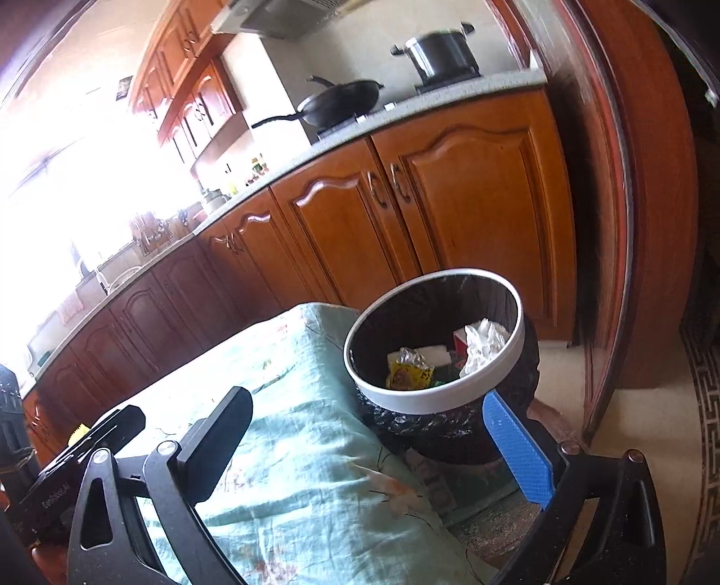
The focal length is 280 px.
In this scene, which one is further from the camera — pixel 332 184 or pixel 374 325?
pixel 332 184

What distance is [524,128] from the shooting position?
0.43 m

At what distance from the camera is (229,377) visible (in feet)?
1.32

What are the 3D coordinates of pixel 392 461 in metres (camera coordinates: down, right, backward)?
(0.146, 0.025, -0.235)

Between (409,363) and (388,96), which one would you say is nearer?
(409,363)

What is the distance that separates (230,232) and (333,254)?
0.64 m

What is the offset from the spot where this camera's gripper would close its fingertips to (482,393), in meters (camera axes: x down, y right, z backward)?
(0.036, 0.098, -0.084)

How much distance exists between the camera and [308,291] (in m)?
1.17

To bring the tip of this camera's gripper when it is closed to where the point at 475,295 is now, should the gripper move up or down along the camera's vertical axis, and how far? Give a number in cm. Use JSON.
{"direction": "up", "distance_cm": 5.3}

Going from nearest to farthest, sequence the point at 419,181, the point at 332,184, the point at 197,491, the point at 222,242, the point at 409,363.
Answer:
the point at 197,491
the point at 409,363
the point at 419,181
the point at 332,184
the point at 222,242

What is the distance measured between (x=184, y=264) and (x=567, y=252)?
1817 millimetres

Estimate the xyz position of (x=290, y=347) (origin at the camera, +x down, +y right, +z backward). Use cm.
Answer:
(5.8, -11.0, -39.4)

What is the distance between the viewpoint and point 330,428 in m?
0.25

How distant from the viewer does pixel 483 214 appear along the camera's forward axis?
613mm

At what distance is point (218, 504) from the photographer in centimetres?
19.9

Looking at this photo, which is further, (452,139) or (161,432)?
(452,139)

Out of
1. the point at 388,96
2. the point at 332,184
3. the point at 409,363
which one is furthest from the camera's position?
the point at 388,96

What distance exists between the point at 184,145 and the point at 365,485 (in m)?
2.17

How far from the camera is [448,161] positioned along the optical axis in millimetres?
570

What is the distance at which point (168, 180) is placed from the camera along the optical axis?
169.2 cm

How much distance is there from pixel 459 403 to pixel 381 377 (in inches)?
5.24

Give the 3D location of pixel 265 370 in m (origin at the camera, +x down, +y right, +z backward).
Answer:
(0.091, -0.148, -0.382)

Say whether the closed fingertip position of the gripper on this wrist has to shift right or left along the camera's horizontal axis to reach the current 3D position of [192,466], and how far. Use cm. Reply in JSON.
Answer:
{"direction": "left", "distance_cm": 5.3}

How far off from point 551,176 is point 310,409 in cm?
64.1

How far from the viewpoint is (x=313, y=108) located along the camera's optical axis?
30.78 inches

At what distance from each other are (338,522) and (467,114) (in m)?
0.70

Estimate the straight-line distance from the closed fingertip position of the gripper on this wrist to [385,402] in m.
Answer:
0.12
